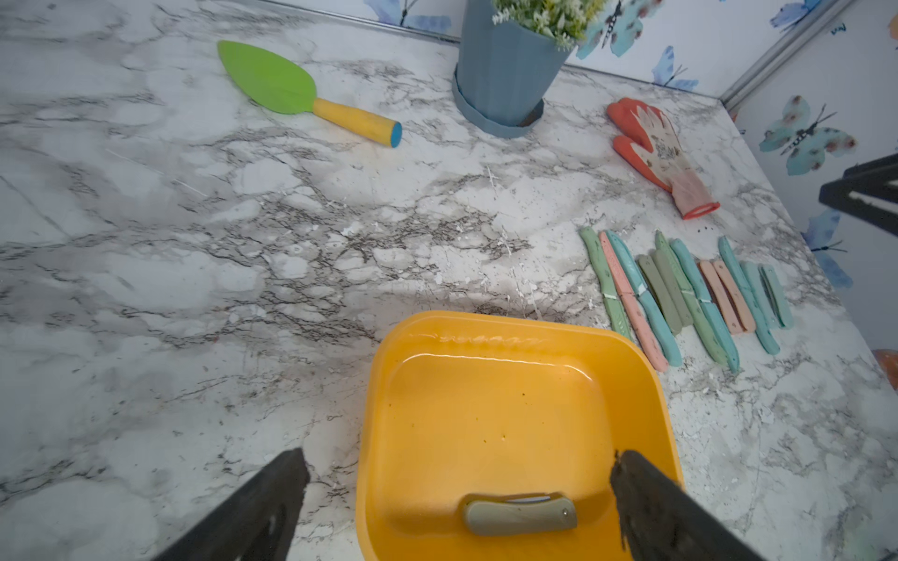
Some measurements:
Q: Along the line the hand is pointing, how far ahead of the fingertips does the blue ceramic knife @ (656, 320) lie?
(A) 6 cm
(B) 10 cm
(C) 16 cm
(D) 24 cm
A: D
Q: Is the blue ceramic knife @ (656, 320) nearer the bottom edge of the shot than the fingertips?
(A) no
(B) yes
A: A
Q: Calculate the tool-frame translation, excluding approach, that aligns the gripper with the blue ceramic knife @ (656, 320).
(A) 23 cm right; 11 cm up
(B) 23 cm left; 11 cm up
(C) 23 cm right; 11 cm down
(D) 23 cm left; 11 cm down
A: C
